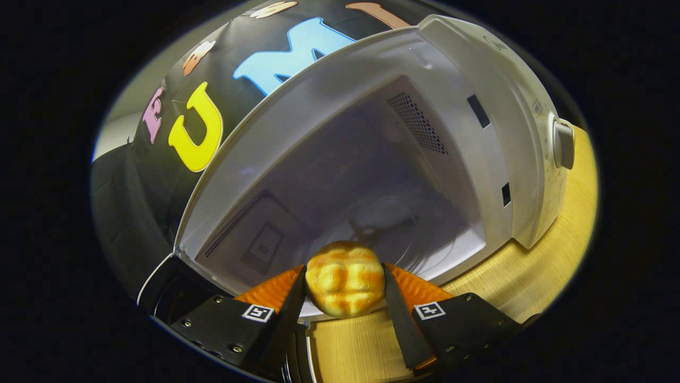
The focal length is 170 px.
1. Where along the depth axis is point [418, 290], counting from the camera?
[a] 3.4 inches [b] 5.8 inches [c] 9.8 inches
a
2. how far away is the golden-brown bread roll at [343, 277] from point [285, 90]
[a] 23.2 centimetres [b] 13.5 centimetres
b
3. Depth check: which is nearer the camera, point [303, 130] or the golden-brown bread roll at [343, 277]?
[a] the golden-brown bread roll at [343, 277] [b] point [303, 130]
b
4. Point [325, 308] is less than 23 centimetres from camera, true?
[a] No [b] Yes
b
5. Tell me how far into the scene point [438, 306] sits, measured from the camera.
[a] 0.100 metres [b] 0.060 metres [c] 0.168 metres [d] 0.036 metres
b
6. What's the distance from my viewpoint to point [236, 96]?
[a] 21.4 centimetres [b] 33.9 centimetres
b
